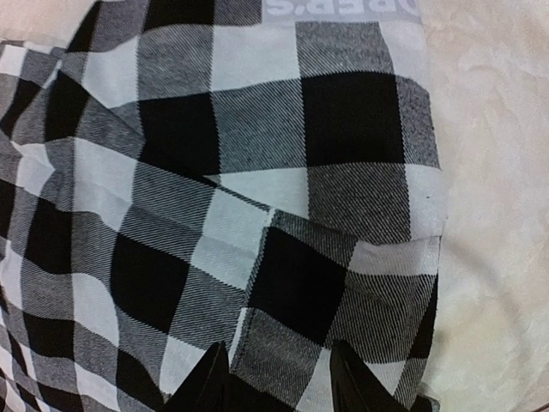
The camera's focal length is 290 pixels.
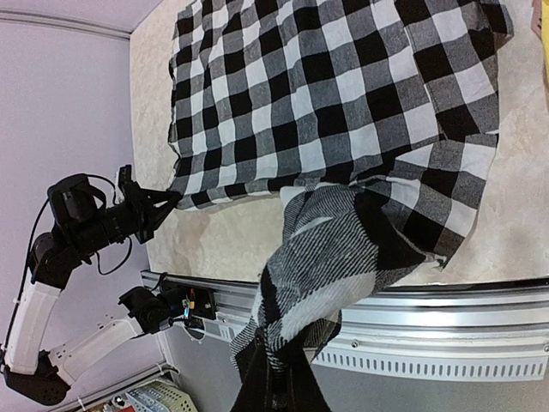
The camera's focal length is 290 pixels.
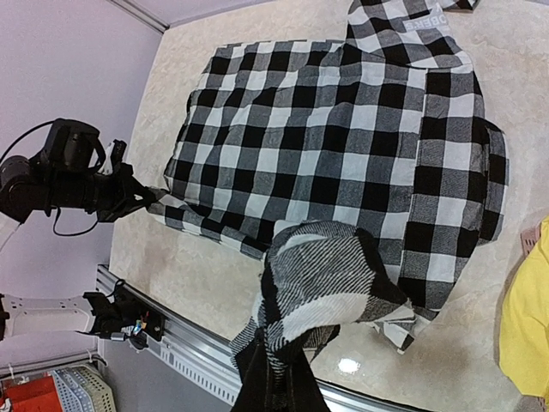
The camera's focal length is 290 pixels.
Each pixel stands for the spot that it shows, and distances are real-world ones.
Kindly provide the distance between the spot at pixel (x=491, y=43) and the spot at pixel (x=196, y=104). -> 57.6 cm
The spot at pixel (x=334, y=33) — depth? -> 46.4 cm
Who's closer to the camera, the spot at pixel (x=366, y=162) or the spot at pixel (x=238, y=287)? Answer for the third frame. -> the spot at pixel (x=366, y=162)
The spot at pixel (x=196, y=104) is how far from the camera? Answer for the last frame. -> 58.4 cm
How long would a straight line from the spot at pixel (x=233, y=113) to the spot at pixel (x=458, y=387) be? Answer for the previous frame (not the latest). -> 54.2 cm
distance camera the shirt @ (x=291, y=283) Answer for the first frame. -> 11.8 cm
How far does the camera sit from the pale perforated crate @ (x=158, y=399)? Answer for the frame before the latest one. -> 63.3 cm
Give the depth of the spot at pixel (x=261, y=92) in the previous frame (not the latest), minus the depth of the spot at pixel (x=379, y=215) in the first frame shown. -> 33.2 cm
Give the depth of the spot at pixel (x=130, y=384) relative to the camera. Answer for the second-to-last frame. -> 63.6 cm
